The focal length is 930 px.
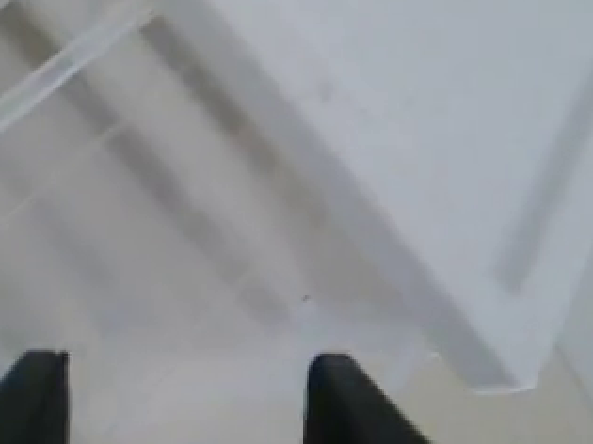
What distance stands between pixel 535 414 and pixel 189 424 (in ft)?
0.96

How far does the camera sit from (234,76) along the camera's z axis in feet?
0.76

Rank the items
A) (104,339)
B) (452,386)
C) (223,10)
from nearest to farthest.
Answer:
(223,10) < (104,339) < (452,386)

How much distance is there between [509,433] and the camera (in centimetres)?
64.5

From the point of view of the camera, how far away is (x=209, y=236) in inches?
20.06

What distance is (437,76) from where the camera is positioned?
27.8cm

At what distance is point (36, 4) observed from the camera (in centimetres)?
46.1

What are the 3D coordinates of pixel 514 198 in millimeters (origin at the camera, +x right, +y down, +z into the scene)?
(65, -7, 288)

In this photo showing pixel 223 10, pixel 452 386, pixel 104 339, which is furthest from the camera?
pixel 452 386

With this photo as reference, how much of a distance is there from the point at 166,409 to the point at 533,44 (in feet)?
0.85

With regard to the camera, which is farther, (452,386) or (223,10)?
(452,386)

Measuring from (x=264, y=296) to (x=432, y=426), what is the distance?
0.488 ft

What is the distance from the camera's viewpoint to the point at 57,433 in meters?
0.10

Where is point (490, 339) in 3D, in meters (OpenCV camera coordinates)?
(0.052, 0.032, 0.262)

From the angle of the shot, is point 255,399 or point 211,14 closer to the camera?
point 211,14

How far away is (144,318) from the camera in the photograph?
470 mm

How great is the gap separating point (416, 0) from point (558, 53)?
0.07m

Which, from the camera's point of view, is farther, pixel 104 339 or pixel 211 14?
pixel 104 339

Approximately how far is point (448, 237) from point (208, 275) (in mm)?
258

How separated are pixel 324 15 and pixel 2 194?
0.24 meters

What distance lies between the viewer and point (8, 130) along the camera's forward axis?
0.44 meters

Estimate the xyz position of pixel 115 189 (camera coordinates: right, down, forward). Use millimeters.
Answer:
(-93, -17, 474)

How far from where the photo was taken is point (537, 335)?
0.914 ft
